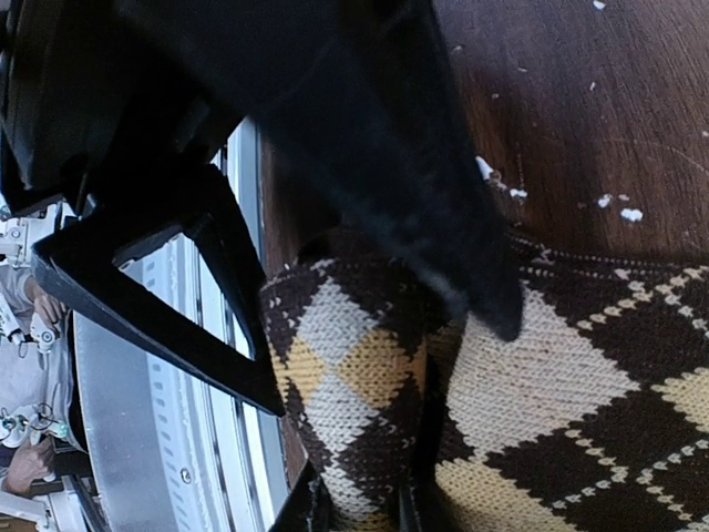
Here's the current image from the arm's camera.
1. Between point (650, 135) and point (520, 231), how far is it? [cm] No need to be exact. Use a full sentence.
The distance of point (520, 231) from point (650, 135) is about 4 cm.
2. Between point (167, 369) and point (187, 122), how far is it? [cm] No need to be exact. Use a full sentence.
The distance of point (187, 122) from point (167, 369) is about 16 cm.
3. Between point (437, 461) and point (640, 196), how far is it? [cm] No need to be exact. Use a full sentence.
The distance of point (640, 196) from point (437, 461) is about 7 cm.
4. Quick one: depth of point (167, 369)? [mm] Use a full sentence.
The estimated depth of point (167, 369) from the camera is 199 mm.
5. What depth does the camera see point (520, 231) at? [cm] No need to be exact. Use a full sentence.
Point (520, 231) lies at roughly 8 cm from the camera.
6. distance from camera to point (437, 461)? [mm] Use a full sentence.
Looking through the camera, point (437, 461) is about 71 mm away.
